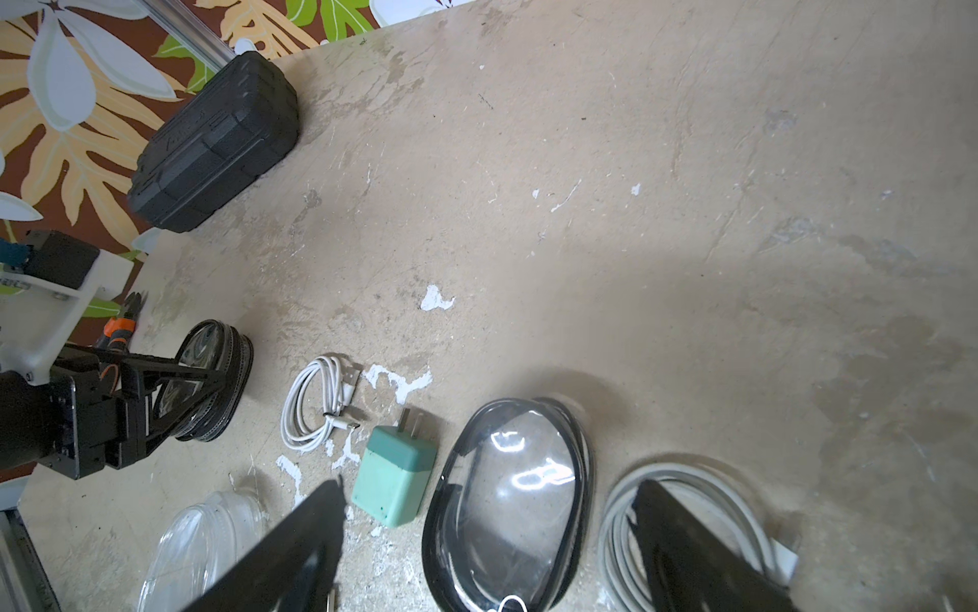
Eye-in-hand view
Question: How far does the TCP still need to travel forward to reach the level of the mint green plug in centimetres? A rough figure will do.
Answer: 9

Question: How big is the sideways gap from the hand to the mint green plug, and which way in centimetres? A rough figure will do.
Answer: 6 left

